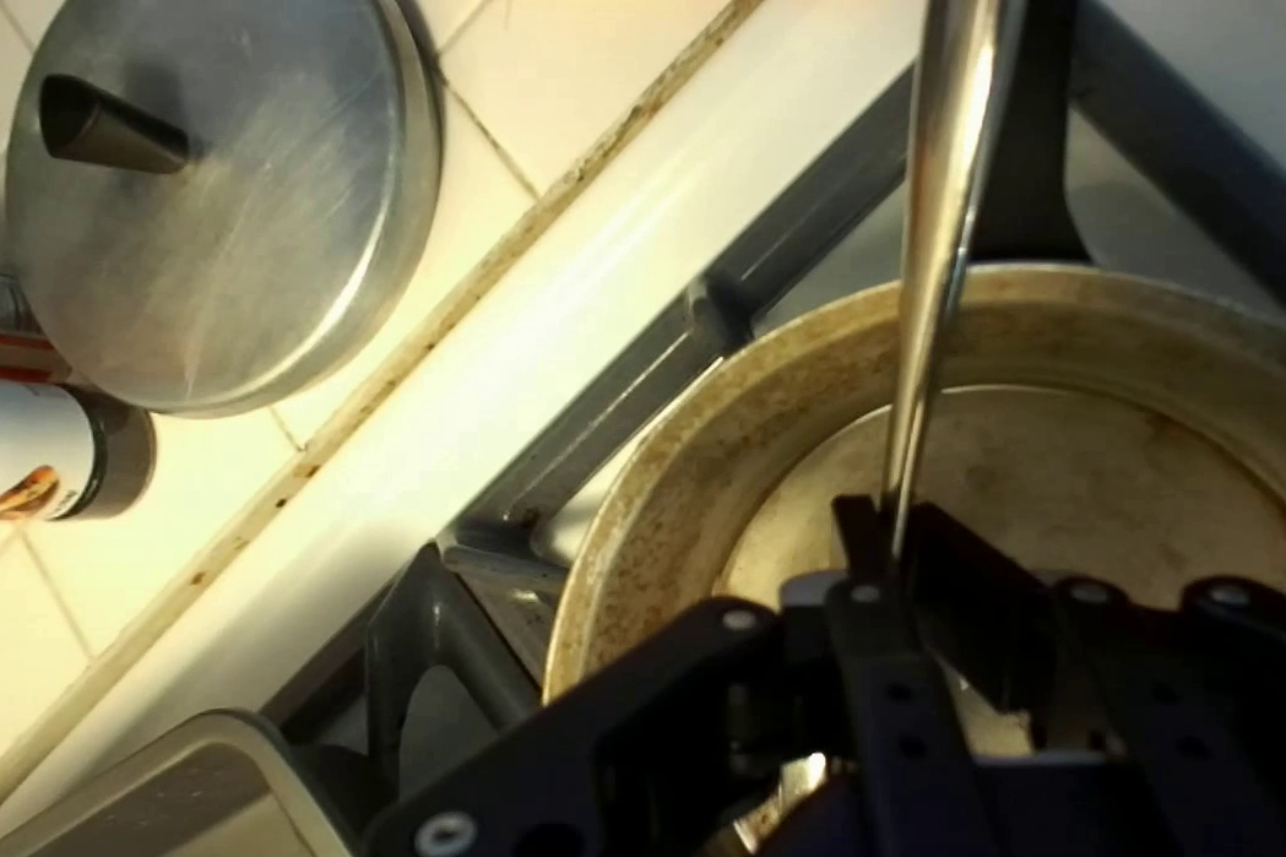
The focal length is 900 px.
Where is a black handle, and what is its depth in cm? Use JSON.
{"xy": [98, 130], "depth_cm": 24.5}
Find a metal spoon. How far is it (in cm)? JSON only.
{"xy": [954, 81], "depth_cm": 11.1}
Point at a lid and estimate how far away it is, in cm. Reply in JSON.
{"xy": [218, 231], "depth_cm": 27.0}
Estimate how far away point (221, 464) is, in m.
0.300
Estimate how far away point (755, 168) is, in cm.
25.0
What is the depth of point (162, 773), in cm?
21.6
